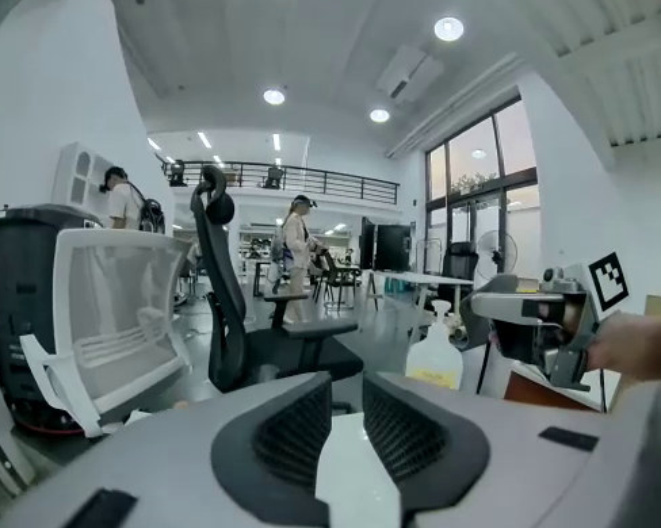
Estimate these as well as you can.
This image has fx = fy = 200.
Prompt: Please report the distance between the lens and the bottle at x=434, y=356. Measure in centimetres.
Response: approx. 30.3 centimetres

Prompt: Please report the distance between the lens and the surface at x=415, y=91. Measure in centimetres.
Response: approx. 380.8 centimetres

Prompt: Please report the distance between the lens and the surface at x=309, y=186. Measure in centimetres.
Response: approx. 586.0 centimetres

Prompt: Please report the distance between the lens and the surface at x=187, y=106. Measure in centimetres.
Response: approx. 432.8 centimetres

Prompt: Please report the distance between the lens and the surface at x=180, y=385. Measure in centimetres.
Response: approx. 115.1 centimetres

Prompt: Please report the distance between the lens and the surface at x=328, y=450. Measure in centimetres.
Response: approx. 32.6 centimetres

